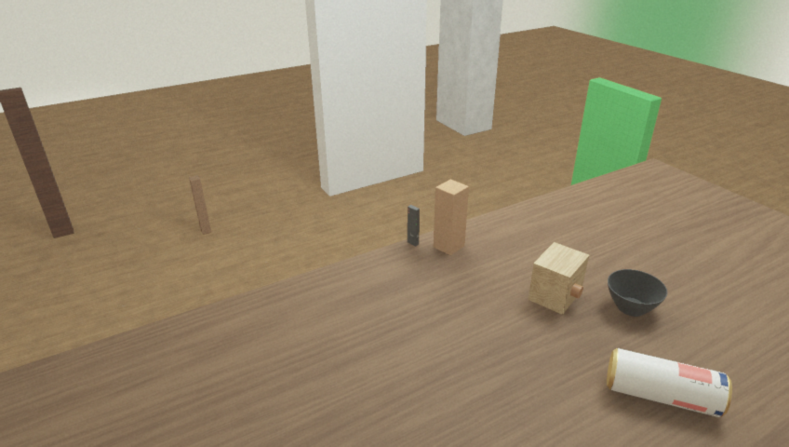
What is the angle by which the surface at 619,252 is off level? About 0 deg
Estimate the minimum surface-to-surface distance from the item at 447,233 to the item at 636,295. About 25 centimeters
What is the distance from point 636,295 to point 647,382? About 22 centimeters
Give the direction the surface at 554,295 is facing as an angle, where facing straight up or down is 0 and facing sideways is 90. About 90 deg
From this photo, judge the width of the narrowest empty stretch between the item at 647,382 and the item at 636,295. About 10 centimeters
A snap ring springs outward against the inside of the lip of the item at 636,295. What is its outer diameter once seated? About 8 centimeters
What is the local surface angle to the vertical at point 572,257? About 90 deg
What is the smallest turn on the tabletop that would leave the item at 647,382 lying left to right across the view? About 20 deg
